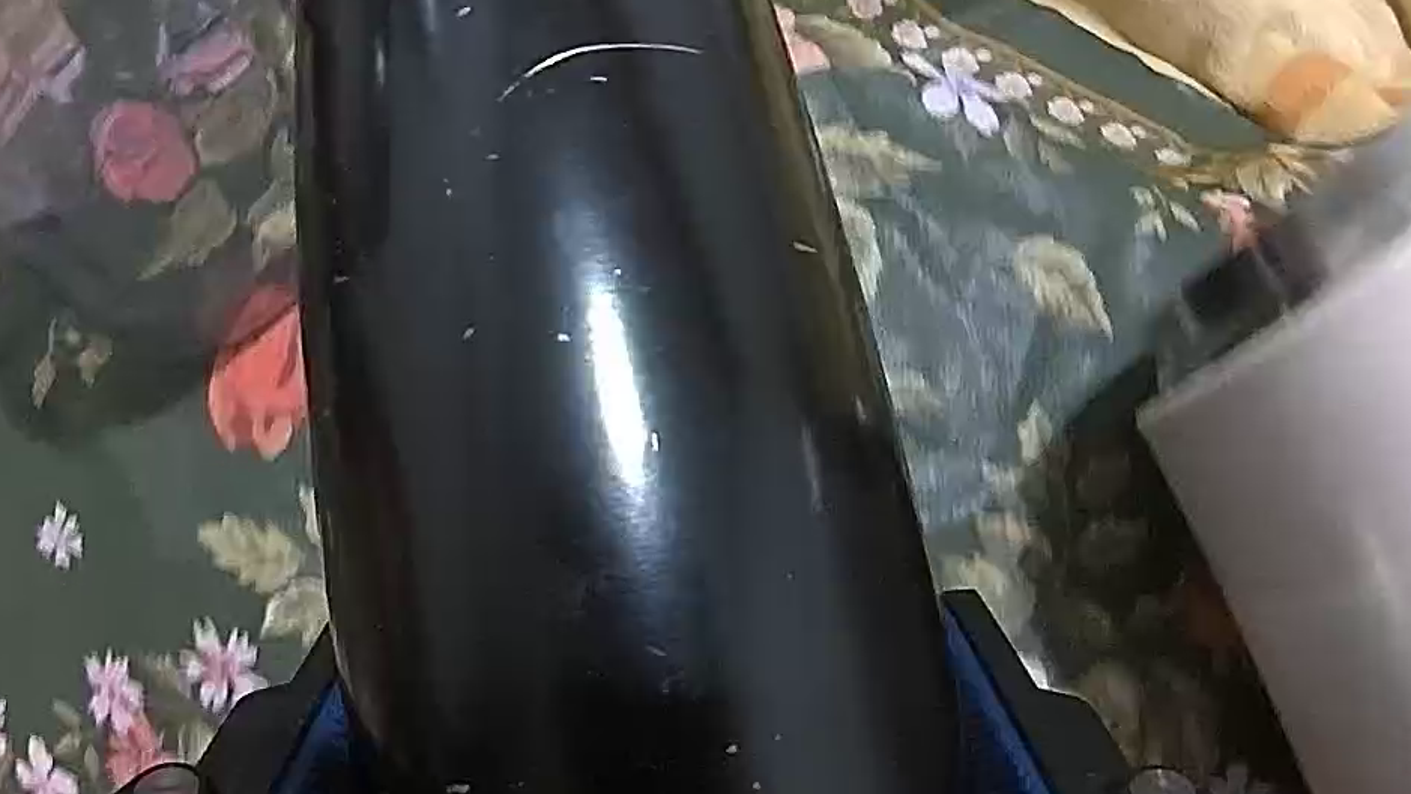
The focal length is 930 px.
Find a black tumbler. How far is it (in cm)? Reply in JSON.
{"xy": [634, 612], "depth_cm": 6.8}
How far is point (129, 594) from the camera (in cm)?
12.9
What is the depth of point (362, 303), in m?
0.080
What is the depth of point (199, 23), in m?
0.102
